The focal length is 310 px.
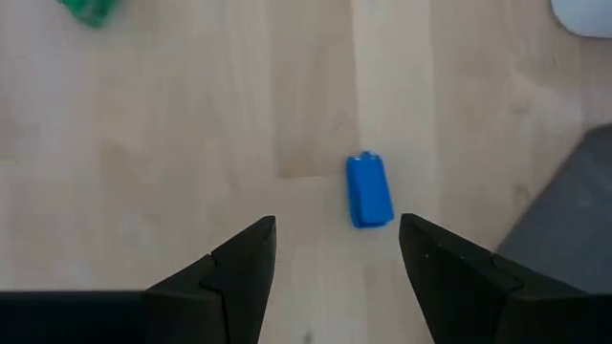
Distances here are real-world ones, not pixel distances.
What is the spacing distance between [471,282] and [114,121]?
17.5 cm

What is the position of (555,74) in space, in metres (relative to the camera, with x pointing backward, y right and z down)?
(-0.187, 0.151, -0.061)

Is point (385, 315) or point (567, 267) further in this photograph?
point (385, 315)

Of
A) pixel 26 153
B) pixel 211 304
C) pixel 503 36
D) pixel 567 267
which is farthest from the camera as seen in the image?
pixel 503 36

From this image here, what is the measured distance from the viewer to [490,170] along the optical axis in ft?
0.599

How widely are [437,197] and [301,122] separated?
89 millimetres

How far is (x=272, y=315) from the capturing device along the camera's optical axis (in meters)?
0.171

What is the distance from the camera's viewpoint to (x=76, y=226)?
161mm

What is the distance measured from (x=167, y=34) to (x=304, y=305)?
6.50 inches

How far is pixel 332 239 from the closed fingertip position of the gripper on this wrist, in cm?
6.7

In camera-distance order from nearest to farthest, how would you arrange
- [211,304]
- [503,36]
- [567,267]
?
1. [211,304]
2. [567,267]
3. [503,36]

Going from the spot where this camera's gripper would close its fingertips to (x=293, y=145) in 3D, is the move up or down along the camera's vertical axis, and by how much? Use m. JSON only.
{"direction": "up", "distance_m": 0.034}

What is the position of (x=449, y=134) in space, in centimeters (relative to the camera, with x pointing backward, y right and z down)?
(-18.0, 8.3, -2.3)

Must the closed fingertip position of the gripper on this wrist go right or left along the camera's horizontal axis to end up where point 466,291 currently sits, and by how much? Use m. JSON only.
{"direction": "right", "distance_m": 0.025}

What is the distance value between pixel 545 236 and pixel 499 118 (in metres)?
0.071

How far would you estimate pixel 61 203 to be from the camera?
160mm

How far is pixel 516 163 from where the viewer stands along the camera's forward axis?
0.184 metres

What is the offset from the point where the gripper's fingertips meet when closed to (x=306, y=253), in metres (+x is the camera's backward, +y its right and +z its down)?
(-0.063, -0.011, 0.026)

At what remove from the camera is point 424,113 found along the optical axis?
0.587ft

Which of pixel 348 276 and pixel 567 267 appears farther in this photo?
pixel 348 276

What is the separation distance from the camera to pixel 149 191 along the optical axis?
0.165 meters

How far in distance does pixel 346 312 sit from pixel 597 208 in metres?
0.133

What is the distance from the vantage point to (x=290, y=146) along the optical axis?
172 mm

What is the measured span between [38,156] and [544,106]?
28.6 centimetres

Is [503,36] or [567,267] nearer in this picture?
[567,267]

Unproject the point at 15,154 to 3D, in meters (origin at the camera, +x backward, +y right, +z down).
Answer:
(-0.158, -0.150, -0.010)

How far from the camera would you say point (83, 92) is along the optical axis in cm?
16.1
